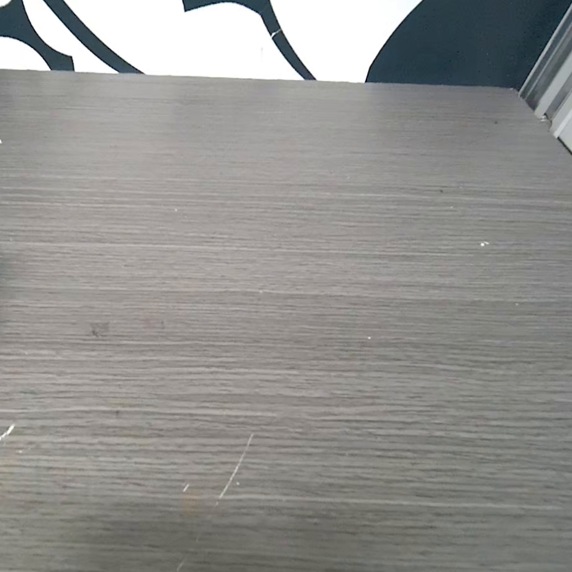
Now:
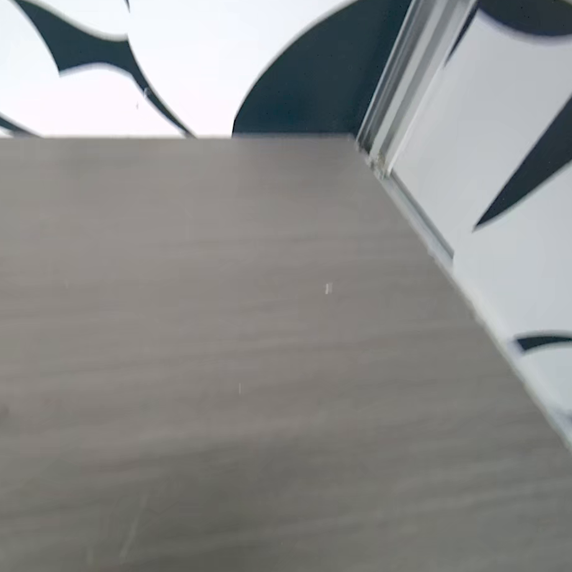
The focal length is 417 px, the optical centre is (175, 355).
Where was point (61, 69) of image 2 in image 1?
[188, 8]
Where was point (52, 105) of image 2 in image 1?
[173, 47]
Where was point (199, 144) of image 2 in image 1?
[327, 90]
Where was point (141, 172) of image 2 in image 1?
[261, 115]
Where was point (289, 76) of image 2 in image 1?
[442, 16]
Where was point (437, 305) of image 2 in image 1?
out of view
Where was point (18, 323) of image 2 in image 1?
[124, 245]
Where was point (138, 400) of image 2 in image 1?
[247, 335]
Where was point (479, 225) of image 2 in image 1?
out of view
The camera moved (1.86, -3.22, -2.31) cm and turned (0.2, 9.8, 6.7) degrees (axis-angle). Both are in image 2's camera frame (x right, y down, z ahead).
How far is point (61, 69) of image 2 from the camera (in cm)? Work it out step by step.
In image 1: (188, 8)
Lens distortion: small, but non-square pixels can throw off triangulation
Depth by eye ≈ 36.9 cm
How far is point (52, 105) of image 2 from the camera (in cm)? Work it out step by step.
In image 1: (173, 47)
Lens distortion: small, but non-square pixels can throw off triangulation
Depth by eye ≈ 38.7 cm
